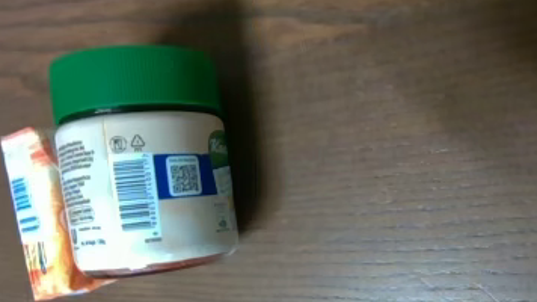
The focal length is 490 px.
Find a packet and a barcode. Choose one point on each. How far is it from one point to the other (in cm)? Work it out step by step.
Packet: at (58, 280), depth ≈ 21.1 cm
Barcode: at (131, 168), depth ≈ 17.7 cm
Gap across the image ≈ 6.5 cm
Depth gap = 21.1 − 17.7 = 3.4 cm
Total distance = √(gap across the image² + depth gap²) = √(6.5² + 3.4²) = 7.3 cm
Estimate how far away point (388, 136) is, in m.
0.205
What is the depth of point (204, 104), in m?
0.196
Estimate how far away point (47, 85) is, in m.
0.269
